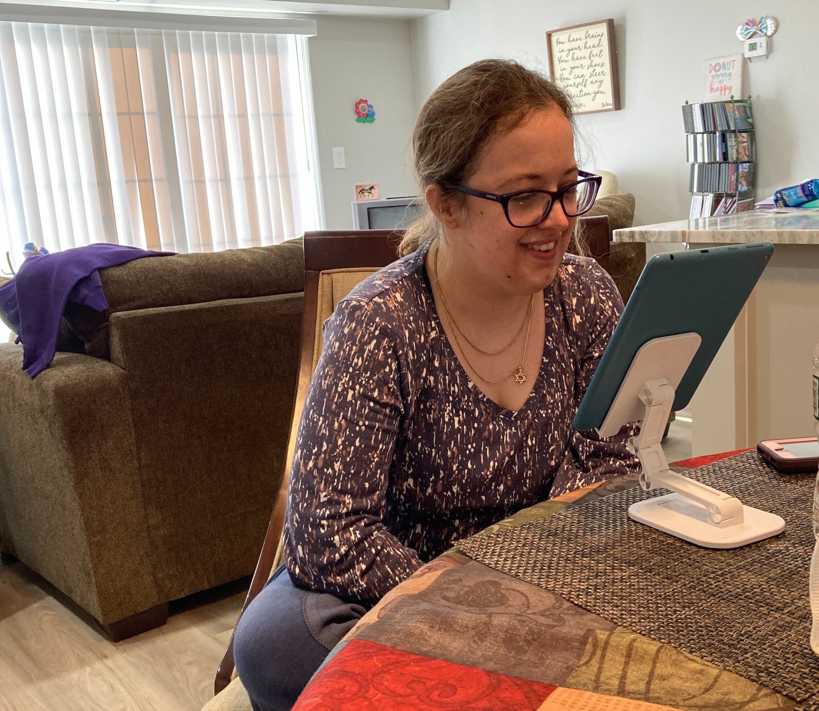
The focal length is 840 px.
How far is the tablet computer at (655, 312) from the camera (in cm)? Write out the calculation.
Endpoints: (573, 425), (772, 245)
Actual size: about 26.2 cm
Size in the image = sqrt((772 - 573)^2 + (425 - 245)^2) = 268 px
Depth = focal length * actual size / size in the image = 840 * 26.2 / 268 = 82.1 cm
